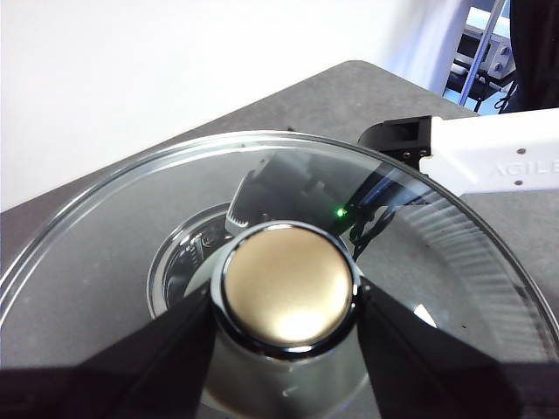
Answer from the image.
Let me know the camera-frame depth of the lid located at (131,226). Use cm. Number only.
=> 19.9
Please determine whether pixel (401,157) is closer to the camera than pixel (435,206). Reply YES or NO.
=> NO
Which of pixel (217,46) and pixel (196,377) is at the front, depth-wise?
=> pixel (196,377)
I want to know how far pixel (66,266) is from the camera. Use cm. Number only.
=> 18.2
